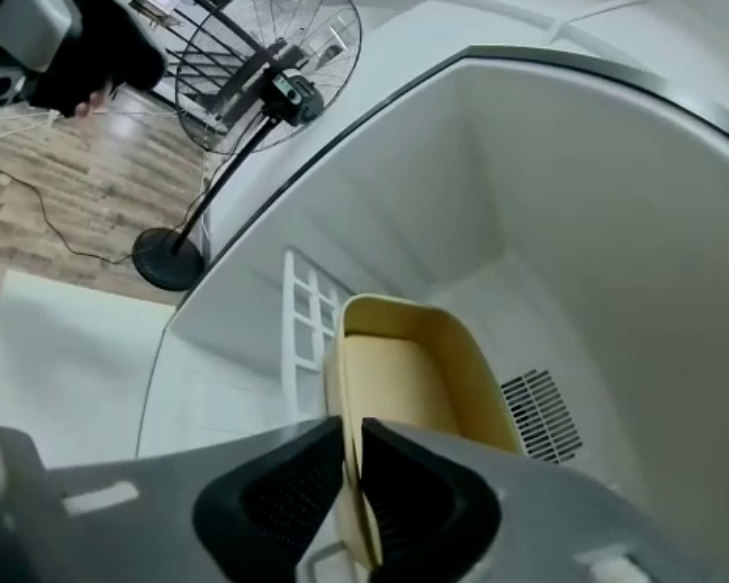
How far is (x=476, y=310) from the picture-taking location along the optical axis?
24.6cm

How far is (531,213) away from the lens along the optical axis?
15.5 centimetres

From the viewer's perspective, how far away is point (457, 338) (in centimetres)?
17.1

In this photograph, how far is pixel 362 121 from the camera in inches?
5.90

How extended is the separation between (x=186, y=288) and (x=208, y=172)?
121.1 centimetres

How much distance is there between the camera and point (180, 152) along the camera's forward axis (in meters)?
1.52

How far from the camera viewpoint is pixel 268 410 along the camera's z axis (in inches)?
12.36

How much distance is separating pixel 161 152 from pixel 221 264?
2.13 metres

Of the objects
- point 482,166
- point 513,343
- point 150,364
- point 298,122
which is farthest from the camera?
point 298,122

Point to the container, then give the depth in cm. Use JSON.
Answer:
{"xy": [407, 368], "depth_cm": 16.8}

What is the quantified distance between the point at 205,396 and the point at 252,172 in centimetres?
136.4

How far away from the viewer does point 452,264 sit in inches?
9.82

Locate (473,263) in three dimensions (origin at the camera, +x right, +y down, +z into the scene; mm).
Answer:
(121, -32, 252)

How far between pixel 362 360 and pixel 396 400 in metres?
0.04

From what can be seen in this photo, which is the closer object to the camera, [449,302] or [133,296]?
[449,302]

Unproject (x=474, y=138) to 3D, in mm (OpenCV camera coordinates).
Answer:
(82, -114, 152)

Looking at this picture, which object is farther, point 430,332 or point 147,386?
point 147,386

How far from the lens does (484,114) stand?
0.13 meters
